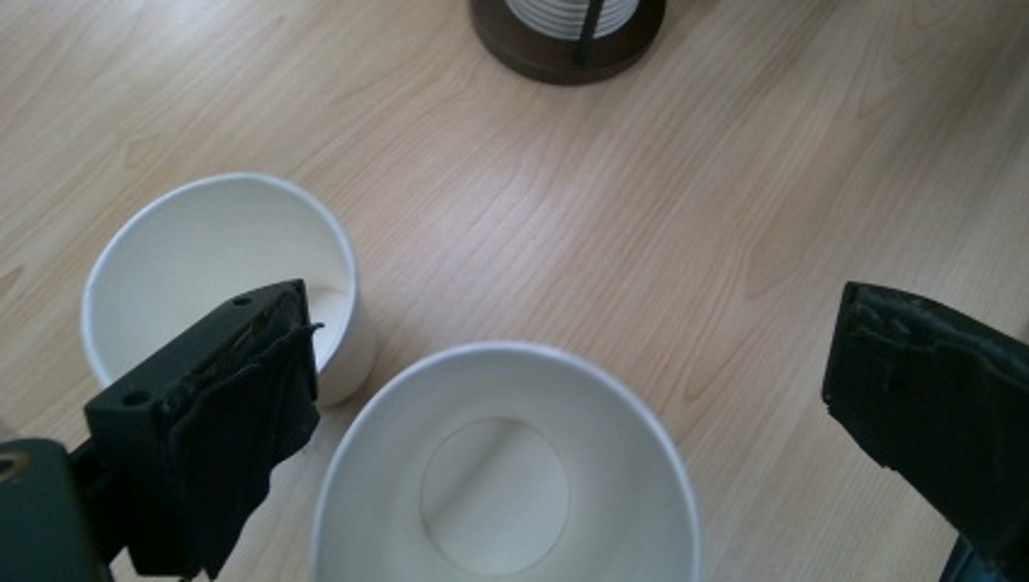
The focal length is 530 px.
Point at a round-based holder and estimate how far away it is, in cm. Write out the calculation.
Position in the image: (544, 56)
Endpoints: (484, 42), (651, 42)
Span in the image = 651 - 484 = 167 px
Actual span ~ 8.8 cm
Depth = focal length * actual span / span in the image = 530 * 8.8 / 167 = 27.9 cm
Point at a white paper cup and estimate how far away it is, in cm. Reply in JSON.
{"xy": [236, 234], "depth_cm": 17.2}
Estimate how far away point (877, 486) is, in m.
0.226
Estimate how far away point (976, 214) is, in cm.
26.7
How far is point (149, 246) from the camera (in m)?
0.158
